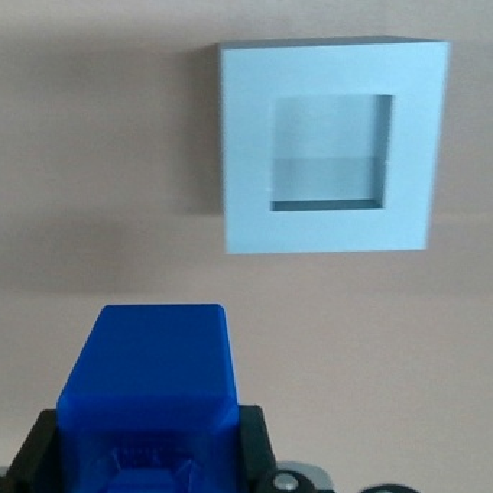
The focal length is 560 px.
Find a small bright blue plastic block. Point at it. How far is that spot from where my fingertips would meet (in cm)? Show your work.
Where the fingertips would meet: pixel (155, 420), depth ≈ 15.5 cm
Small bright blue plastic block: pixel (148, 438), depth ≈ 13.4 cm
Forward = object depth − fingertip depth = 13.4 − 15.5 = -2.1 cm
Right of the fingertips ≈ 0.0 cm
Down from the fingertips ≈ -0.3 cm
Distance = √(forward² + right² + down²) = √((-2.1)² + 0.0² + (-0.3)²) = 2.1 cm
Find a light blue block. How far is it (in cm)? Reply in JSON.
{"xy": [330, 149], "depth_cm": 24.3}
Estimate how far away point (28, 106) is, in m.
0.309
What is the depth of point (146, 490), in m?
0.122
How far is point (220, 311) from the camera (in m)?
0.199
